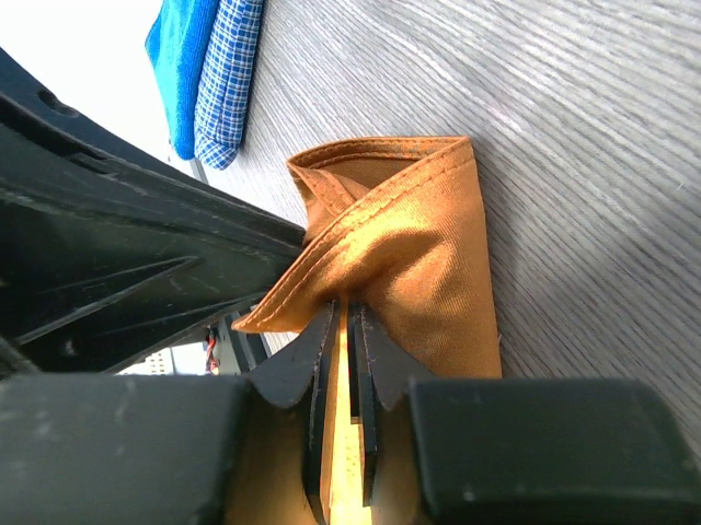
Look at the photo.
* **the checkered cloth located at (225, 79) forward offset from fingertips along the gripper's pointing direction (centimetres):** 18.6
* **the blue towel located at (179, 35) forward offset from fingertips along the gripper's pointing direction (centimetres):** 22.9
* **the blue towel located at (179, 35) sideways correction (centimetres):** 11.9 left
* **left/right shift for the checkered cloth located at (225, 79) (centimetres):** 8.1 left
